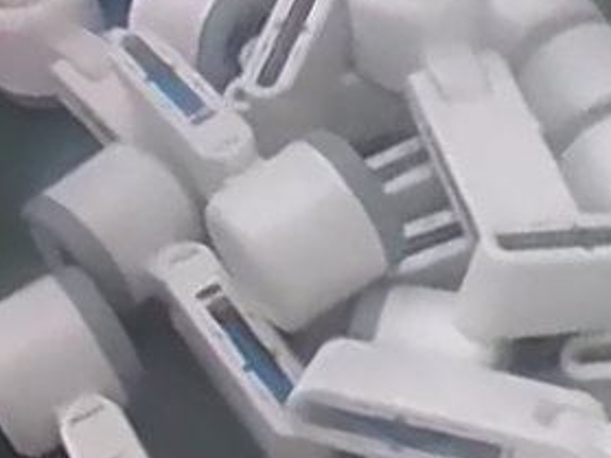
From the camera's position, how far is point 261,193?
0.497 meters

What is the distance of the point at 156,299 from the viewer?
569mm

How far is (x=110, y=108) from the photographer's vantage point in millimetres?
614

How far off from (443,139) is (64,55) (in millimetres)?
191

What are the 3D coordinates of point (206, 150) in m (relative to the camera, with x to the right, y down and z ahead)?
(-0.036, -0.029, 0.520)

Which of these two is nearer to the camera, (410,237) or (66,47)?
(410,237)

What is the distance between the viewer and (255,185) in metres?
0.505

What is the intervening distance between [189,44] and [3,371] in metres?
0.179

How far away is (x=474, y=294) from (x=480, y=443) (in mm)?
59

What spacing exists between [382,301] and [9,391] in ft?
0.465

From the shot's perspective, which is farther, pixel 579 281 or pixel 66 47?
pixel 66 47

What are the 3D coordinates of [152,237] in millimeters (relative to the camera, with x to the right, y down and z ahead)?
(-60, 4, 558)

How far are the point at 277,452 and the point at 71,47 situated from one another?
21.5 cm

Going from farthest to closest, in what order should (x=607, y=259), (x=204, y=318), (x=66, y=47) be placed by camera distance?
(x=66, y=47)
(x=204, y=318)
(x=607, y=259)

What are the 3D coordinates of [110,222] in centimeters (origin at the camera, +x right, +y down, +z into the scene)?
(-7.6, -0.2, 55.4)

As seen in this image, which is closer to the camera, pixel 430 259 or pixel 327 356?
pixel 327 356

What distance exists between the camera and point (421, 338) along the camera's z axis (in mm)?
492

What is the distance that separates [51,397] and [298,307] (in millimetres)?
98

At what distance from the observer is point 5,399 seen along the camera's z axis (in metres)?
0.520

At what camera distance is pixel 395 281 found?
1.702 ft

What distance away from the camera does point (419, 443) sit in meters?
0.445

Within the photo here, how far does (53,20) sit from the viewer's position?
64.6 cm

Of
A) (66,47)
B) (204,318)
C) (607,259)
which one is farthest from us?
(66,47)
